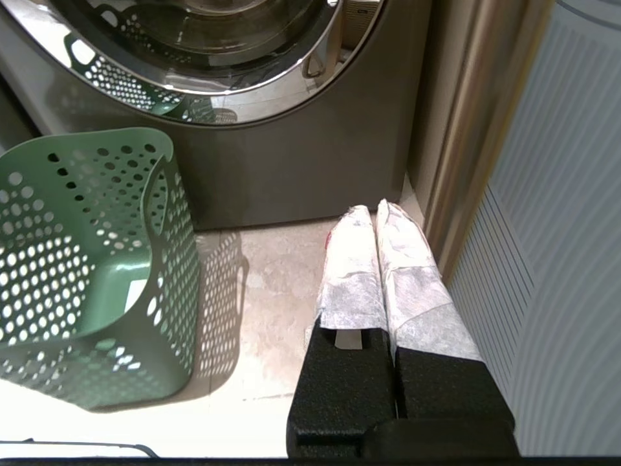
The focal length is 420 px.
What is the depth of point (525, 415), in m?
0.421
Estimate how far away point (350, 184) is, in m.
0.893
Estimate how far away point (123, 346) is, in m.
0.523
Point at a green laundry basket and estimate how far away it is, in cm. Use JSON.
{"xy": [85, 213], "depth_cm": 79.1}
